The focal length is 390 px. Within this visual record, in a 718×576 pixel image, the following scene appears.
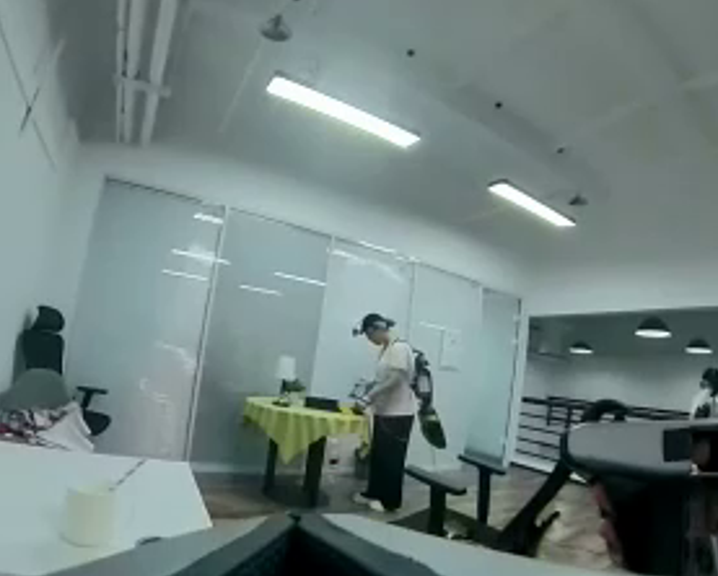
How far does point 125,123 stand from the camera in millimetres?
2462

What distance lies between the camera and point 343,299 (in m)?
3.67

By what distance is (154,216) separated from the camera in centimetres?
285.1

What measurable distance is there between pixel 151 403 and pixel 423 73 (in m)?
3.50

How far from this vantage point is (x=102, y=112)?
2.65 metres

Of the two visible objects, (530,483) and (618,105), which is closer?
(618,105)

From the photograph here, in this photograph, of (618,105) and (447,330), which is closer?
(618,105)

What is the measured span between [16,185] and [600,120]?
454.0cm

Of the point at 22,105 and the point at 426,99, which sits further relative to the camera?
the point at 426,99

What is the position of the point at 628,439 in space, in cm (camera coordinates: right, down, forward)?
(16.5, 8.6, 20.8)

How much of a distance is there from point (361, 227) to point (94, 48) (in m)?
2.75

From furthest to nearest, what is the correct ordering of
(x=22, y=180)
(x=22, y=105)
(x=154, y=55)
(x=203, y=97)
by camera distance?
(x=203, y=97) → (x=154, y=55) → (x=22, y=180) → (x=22, y=105)

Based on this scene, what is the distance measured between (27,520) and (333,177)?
3669 mm

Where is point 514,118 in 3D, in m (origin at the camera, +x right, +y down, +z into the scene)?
(1.510, -1.624, 3.623)

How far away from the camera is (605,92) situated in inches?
121.29

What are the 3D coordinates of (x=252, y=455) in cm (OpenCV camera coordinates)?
(-87.6, 142.4, 303.6)

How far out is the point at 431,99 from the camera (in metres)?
3.28

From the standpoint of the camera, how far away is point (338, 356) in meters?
3.57

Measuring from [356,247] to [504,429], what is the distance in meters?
3.02

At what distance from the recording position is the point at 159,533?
0.51 meters

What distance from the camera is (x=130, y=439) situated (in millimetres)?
2541

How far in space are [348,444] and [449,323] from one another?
1.79 meters

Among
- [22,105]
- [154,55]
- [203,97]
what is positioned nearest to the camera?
[22,105]
